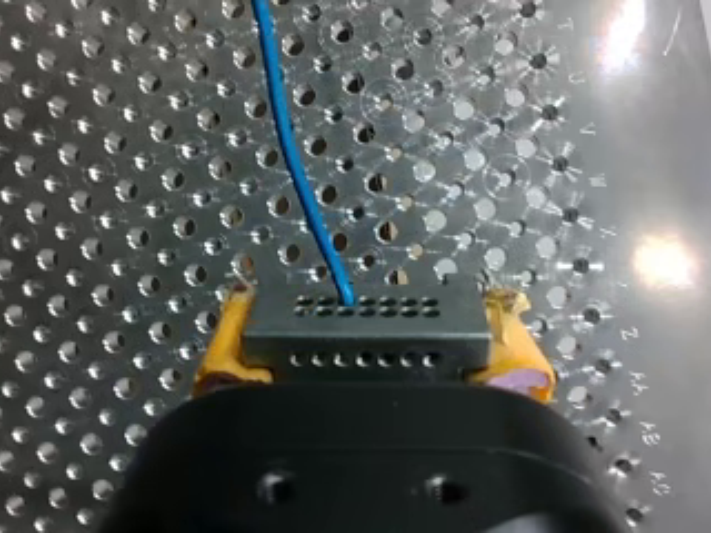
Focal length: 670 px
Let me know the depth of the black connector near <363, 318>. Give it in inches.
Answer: 4.5 inches
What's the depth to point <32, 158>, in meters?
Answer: 0.287 meters
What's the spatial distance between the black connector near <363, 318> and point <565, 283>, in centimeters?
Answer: 17.9 centimeters
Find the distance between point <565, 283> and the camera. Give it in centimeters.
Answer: 27.2 centimeters
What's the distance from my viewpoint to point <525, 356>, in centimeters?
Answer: 11.4 centimeters
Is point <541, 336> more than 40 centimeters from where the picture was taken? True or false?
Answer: false
